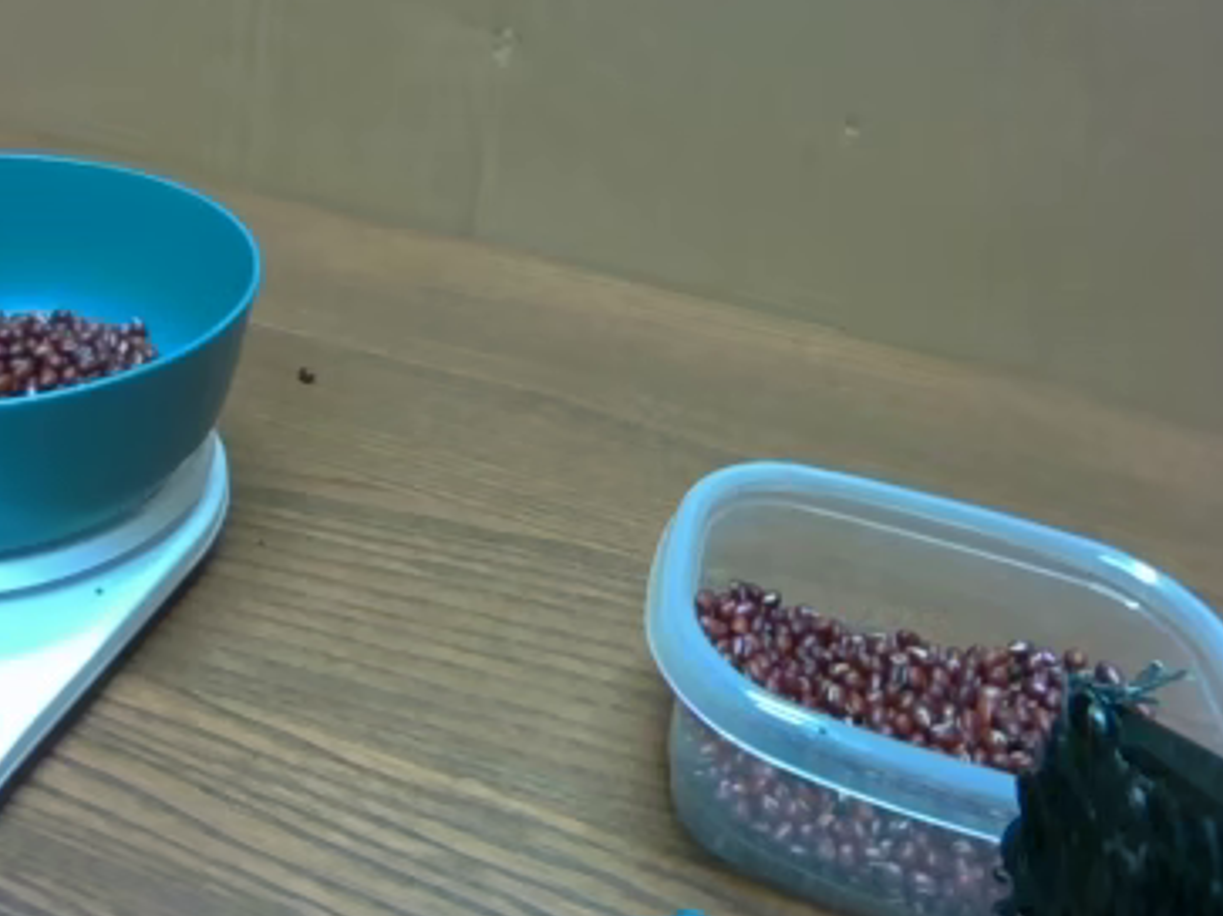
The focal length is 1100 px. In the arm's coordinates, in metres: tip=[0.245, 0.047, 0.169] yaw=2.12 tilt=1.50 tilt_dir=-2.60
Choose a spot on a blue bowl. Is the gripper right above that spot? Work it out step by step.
Blue bowl: pixel (1, 230)
Where the gripper would land: below the picture
Gap right in the picture: about -0.173 m
Gap up in the picture: about 0.294 m
Picture right, in the arm's axes = (cos(yaw), sin(yaw)) = (cos(2.12), sin(2.12)) = (-0.522, 0.853)
Picture up, in the arm's axes = (-sin(yaw), cos(yaw)) = (-0.853, -0.522)
Move = gap right * picture right + gap up * picture up = -0.173 * (-0.522, 0.853) + 0.294 * (-0.853, -0.522) = (-0.160, -0.301) m
New position = tip + move = (0.245, 0.047) + (-0.160, -0.301) = (0.085, -0.254) m
Distance to move = sqrt((-0.160)^2 + (-0.301)^2) = 0.341 m
Lined up (within 0.02 m)? 0.341 >= 0.02, so no
